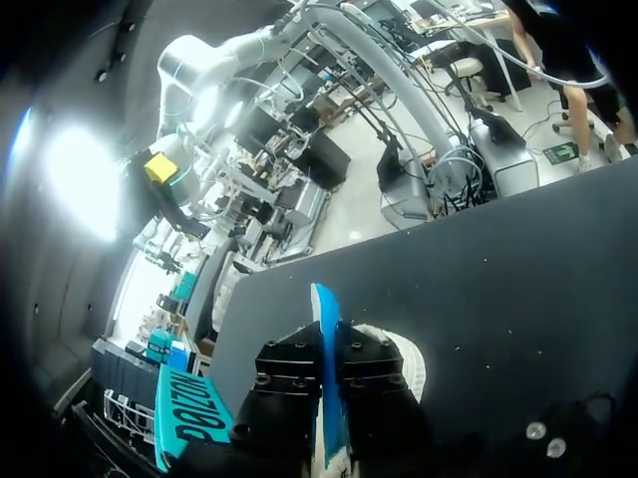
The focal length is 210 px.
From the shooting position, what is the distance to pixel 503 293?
118 mm

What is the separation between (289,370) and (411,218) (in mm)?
992

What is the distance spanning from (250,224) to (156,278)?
2115 millimetres

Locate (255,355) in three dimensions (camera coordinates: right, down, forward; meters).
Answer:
(-0.129, 0.201, 0.337)

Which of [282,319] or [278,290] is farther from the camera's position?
[278,290]

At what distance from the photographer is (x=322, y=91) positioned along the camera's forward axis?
10.114 ft

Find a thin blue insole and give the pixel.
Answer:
[326, 369]

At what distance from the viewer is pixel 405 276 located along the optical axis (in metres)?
0.204

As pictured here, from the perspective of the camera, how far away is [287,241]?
7.086 ft

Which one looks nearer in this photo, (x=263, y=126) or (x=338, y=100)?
(x=263, y=126)

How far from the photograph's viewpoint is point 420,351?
5.91 inches

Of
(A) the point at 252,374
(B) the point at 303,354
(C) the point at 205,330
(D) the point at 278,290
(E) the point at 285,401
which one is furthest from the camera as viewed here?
(C) the point at 205,330

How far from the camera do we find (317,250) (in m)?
1.777

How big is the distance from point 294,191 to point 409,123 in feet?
4.151

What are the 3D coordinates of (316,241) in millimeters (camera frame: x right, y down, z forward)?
(-80, -42, 1884)

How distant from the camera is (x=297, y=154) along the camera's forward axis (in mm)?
1908

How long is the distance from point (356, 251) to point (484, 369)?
214 millimetres

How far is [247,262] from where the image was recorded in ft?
4.218
